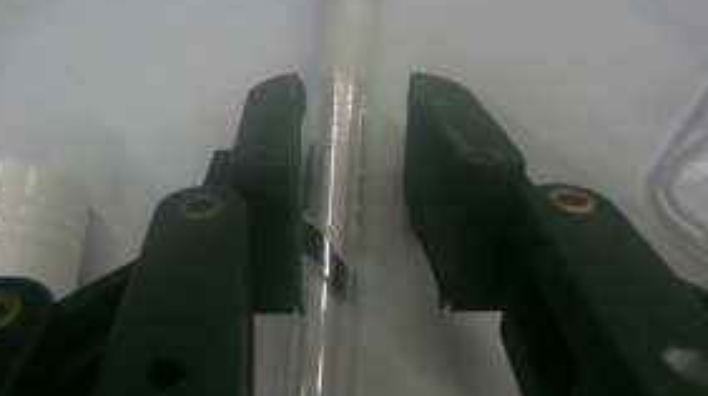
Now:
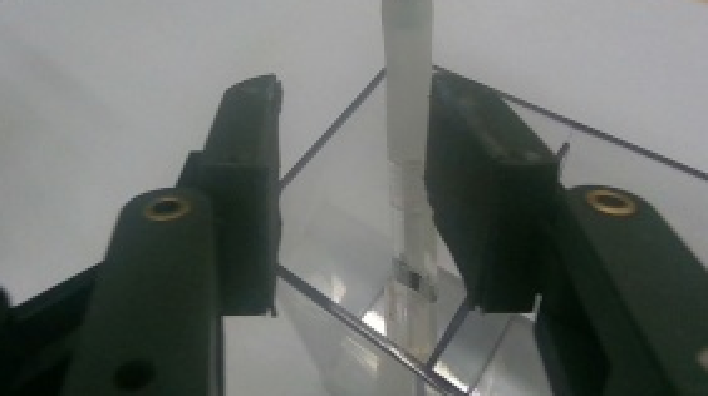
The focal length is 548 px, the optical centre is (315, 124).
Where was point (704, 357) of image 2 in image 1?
on the gripper
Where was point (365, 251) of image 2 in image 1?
[687, 14]
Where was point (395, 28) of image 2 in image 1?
moved
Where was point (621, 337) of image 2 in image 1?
on the gripper
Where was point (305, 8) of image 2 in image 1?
out of view
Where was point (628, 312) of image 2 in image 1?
on the gripper
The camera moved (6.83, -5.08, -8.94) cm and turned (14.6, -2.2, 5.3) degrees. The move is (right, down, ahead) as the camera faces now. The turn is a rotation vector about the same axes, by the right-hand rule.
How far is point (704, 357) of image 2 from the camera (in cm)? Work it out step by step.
Match in image 1: it moves with the camera, so can't triangulate
Depth ≈ 4.9 cm
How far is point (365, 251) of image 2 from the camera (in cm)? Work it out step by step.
Match in image 1: (687, 14)
Lens distortion: small
With the camera's turn undone = (687, 14) rotated by (-14.6, 2.2, -5.3) degrees = (703, 119)
Shift in x = 703 - 365 = 338 px
Pixels from centre = 703 - 315 = 388 px
Depth = (focal length × move right - pixels from centre × move ahead) / shift = (548 × 6.83 - 388 × (-8.94)) / 338 = (3742.84 - (-3468.72)) / 338 = 7211.56 / 338 = 21.3 cm
